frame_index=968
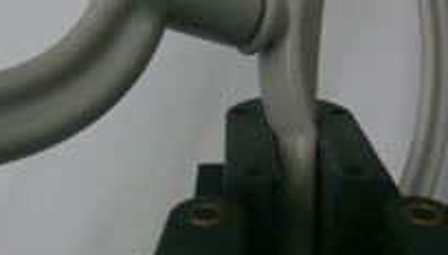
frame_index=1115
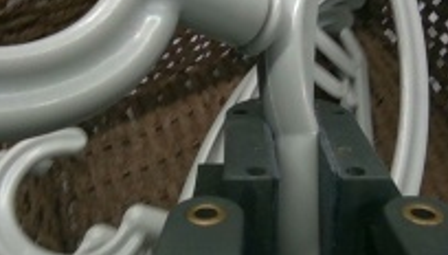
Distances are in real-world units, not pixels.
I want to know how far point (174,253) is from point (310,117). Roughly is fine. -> 4 cm
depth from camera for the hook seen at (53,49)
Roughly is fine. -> 7 cm
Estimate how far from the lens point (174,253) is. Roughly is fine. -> 6 cm
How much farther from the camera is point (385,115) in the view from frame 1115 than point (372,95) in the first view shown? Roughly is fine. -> 9 cm
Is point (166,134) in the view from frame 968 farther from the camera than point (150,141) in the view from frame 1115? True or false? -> false
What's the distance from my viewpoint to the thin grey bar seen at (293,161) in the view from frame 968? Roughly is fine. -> 9 cm
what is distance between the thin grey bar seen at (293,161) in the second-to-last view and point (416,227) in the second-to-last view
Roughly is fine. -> 3 cm
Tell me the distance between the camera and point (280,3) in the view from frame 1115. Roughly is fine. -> 9 cm
